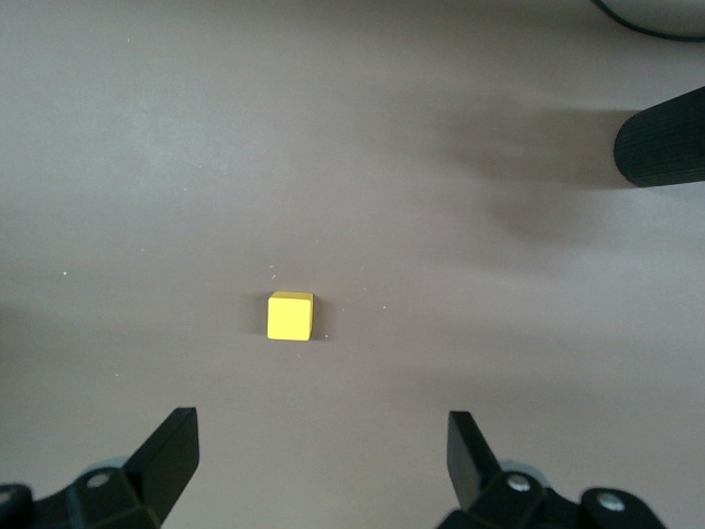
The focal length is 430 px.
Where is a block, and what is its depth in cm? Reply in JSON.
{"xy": [290, 317], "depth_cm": 48.9}
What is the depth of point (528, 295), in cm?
54.7
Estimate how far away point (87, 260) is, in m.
0.538
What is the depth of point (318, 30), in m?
0.511
